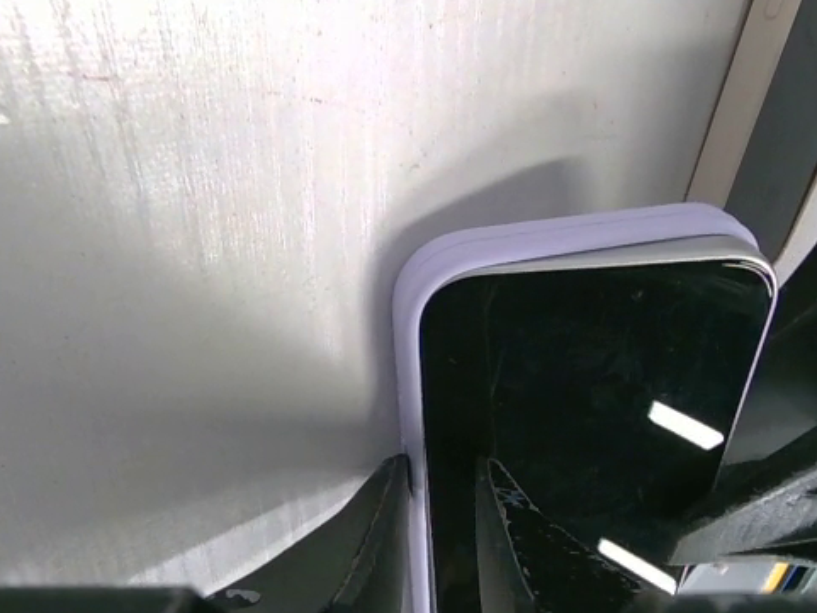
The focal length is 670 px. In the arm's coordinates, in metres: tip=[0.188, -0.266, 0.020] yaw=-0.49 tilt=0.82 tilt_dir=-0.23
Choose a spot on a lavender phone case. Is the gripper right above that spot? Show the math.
Lavender phone case: pixel (410, 316)
Spot straight below the gripper: (439, 471)
Offset right in the picture ≈ -0.006 m
Offset up in the picture ≈ 0.042 m
Picture right, in the arm's axes = (cos(yaw), sin(yaw)) = (cos(-0.49), sin(-0.49)) = (0.882, -0.471)
Picture up, in the arm's axes = (-sin(yaw), cos(yaw)) = (0.471, 0.882)
Move = offset right · picture right + offset up · picture up = -0.006 · (0.882, -0.471) + 0.042 · (0.471, 0.882) = (0.014, 0.040) m
Goal = tip + move = (0.188, -0.266) + (0.014, 0.040) = (0.202, -0.226) m
Distance to move = √(0.014² + 0.040²) = 0.042 m
Lined up (within 0.02 m)? 0.042 ≥ 0.02, so no
